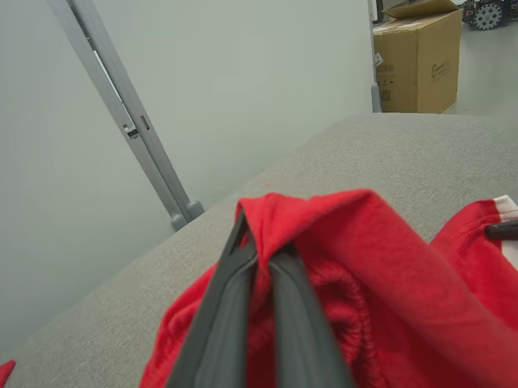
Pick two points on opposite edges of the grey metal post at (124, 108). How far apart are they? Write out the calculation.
Actual size ~ 6.5 cm
Edges: (112, 115), (139, 100)
Size in the image = sqrt((139 - 112)**2 + (115 - 100)**2) = 31 px
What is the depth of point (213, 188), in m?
0.802
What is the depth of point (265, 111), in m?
0.842
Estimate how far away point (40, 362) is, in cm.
30.0
